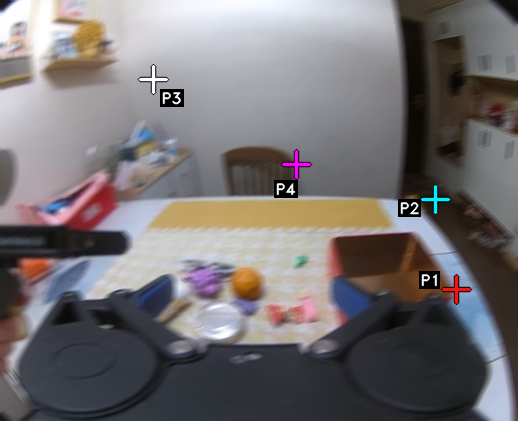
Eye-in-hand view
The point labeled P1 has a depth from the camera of 331 millimetres.
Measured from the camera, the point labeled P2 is 2176 millimetres away.
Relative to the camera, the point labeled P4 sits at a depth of 1369 millimetres.
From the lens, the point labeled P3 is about 1195 millimetres away.
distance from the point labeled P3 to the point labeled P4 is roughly 1034 millimetres
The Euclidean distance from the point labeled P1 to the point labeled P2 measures 2514 millimetres.
